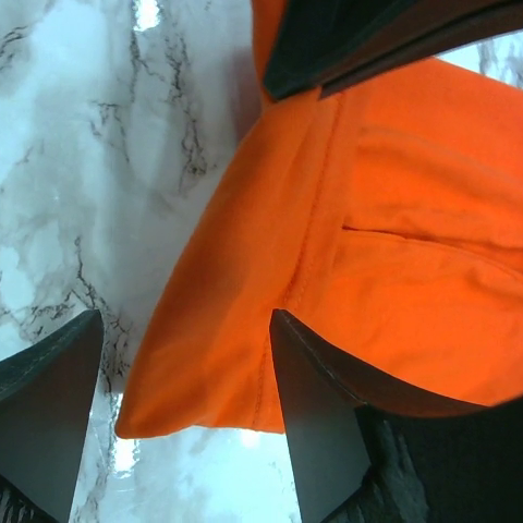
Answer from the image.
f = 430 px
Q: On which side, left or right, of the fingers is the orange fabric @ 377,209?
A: Should be right.
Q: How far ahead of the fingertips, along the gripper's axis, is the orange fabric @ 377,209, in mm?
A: 90 millimetres or so.
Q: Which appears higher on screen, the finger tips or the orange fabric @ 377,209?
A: In the shot, the orange fabric @ 377,209 appears higher than the finger tips.
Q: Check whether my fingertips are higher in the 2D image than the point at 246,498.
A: Yes.
